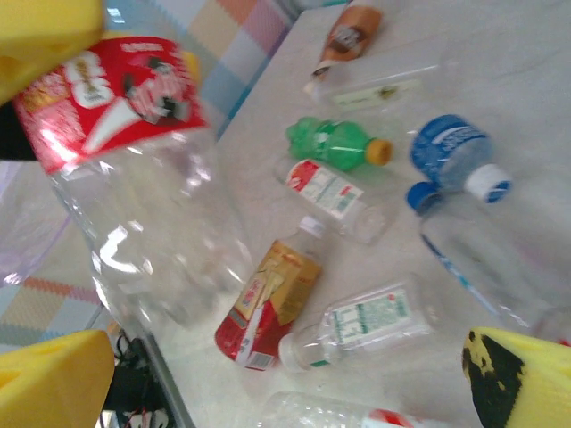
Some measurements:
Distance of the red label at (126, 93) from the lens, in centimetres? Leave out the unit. 10.5
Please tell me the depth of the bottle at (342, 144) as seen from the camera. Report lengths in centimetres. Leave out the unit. 42.4
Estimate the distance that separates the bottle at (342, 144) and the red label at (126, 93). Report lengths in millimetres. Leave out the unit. 345
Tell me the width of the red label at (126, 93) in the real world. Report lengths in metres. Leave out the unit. 0.028
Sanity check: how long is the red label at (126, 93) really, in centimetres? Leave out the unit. 5.3
